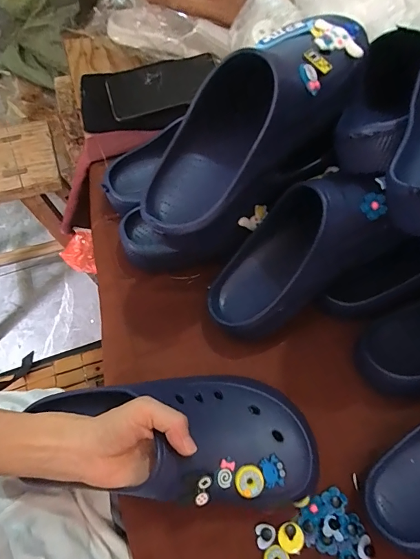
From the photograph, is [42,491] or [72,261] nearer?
[42,491]

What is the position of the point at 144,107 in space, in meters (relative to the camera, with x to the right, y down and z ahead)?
(-0.099, -0.259, 0.574)

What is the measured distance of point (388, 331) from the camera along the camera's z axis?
442 mm

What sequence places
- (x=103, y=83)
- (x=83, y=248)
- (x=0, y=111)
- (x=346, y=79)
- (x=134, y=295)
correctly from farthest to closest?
(x=0, y=111), (x=83, y=248), (x=103, y=83), (x=134, y=295), (x=346, y=79)

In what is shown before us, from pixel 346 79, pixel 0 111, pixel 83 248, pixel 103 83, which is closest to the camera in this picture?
pixel 346 79

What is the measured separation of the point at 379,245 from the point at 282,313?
0.118m

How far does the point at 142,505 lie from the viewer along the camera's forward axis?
375 mm

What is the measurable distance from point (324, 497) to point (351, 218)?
0.279 m

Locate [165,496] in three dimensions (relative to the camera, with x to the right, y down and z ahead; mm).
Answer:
(-37, 179, 314)

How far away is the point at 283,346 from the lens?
453mm

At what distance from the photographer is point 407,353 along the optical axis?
1.417 ft

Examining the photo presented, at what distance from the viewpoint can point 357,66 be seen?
0.354 m

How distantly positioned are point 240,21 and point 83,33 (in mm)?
313

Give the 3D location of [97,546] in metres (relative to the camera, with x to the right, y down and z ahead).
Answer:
(-0.119, 0.283, 0.404)

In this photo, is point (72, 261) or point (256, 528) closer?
point (256, 528)

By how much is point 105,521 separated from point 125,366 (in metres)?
0.163

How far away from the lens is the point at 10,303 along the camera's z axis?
1.168 metres

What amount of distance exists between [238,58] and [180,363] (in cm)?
31.0

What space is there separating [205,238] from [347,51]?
24.1cm

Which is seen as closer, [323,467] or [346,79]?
[346,79]

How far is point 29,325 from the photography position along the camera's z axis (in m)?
1.132

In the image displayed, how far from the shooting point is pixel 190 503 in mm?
374

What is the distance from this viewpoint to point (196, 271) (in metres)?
0.483
